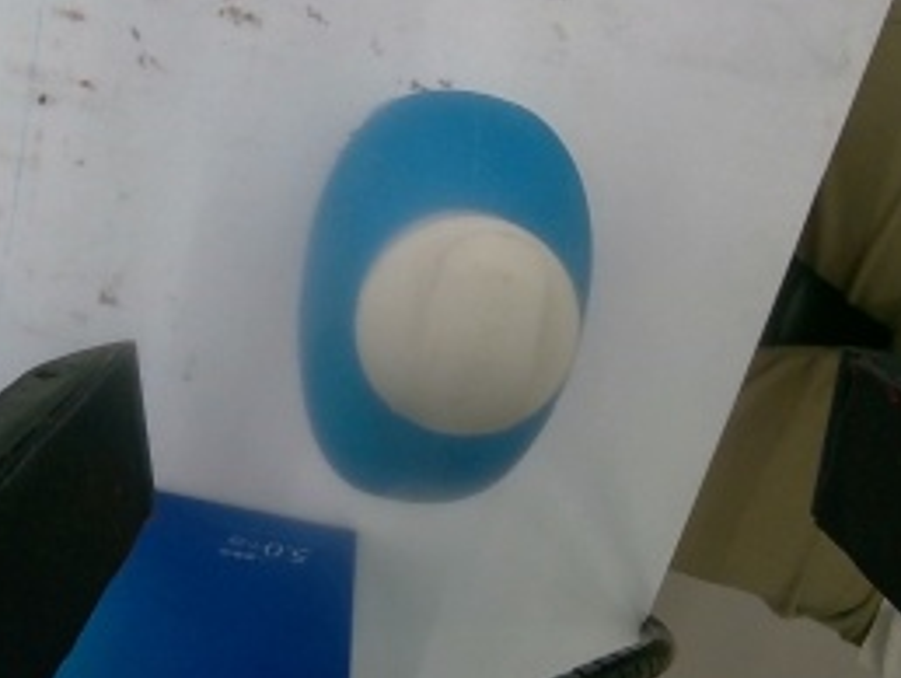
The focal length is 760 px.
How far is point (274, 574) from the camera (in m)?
0.280
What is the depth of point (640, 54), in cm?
27.9
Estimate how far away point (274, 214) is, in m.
0.288
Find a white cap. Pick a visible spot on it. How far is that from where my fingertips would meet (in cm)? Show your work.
Where the fingertips would meet: pixel (474, 370), depth ≈ 11.2 cm
White cap: pixel (469, 323), depth ≈ 9.9 cm
Forward = object depth − fingertip depth = 9.9 − 11.2 = -1.3 cm
Right of the fingertips ≈ -0.2 cm
Down from the fingertips ≈ -0.7 cm
Total distance = √(forward² + right² + down²) = √((-1.3)² + (-0.2)² + (-0.7)²) = 1.5 cm
